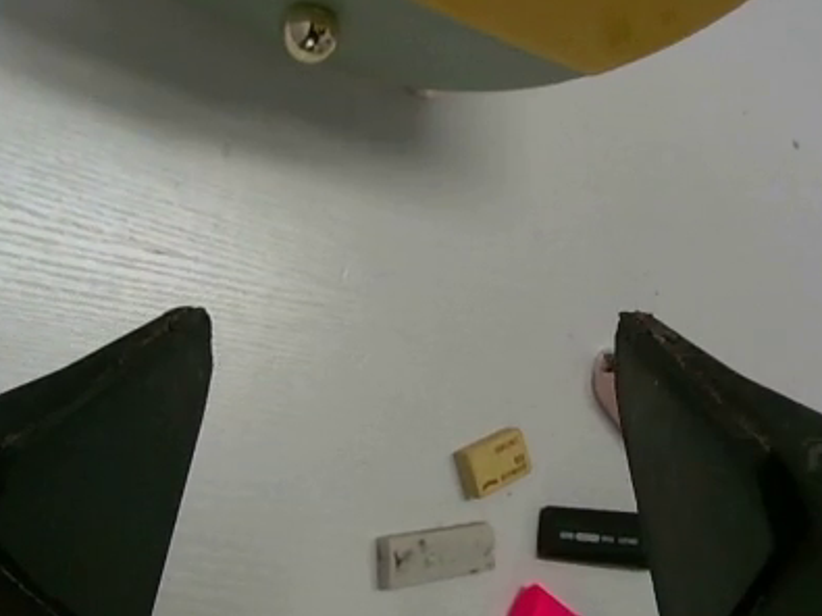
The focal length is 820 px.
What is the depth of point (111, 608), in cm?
10.7
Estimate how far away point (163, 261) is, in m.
0.323
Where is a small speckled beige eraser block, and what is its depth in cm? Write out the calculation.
Position in the image: (492, 463)
Edges: (460, 479), (525, 447)
Size in pixels = √((525 − 460)² + (479 − 447)²) = 72 px
Real size ≈ 3.5 cm
Depth = focal length × real size ÷ size in pixels = 820 × 3.5 ÷ 72 = 39.9 cm
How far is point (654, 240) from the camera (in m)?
0.475
